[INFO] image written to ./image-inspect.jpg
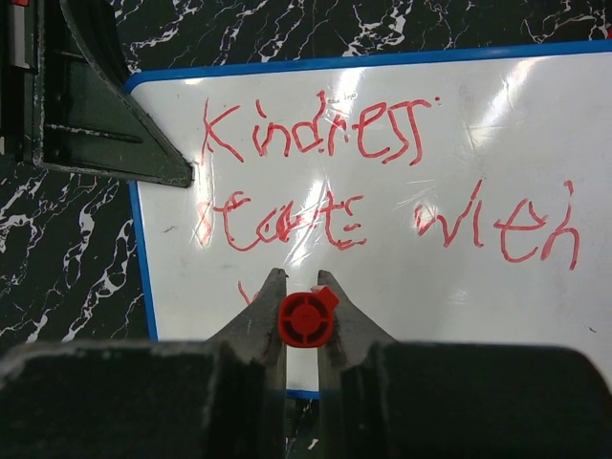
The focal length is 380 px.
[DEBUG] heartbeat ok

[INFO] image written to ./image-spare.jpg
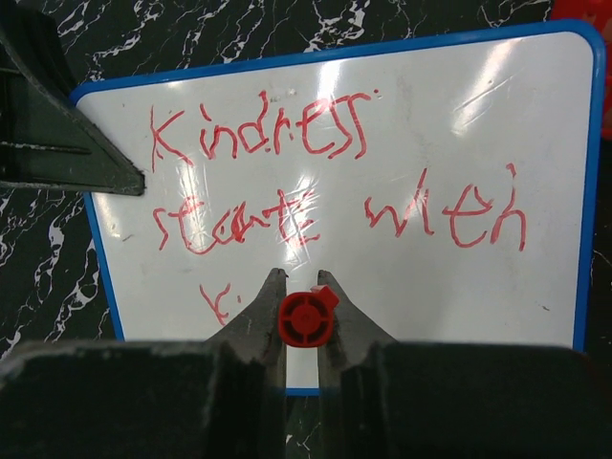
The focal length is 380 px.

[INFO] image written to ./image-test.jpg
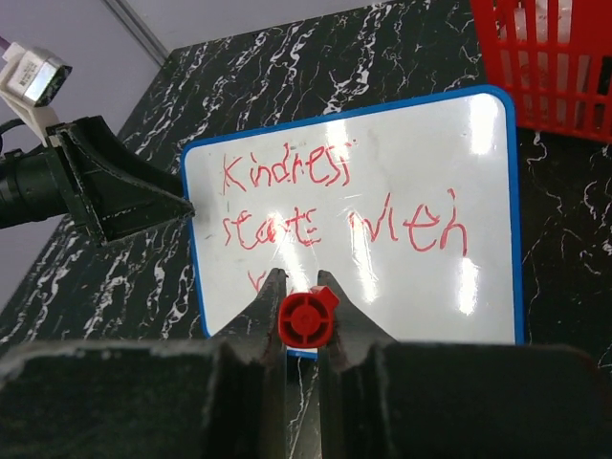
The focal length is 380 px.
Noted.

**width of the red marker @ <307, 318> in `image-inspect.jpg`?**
around 1.3 centimetres

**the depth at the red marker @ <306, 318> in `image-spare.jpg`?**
around 9.3 centimetres

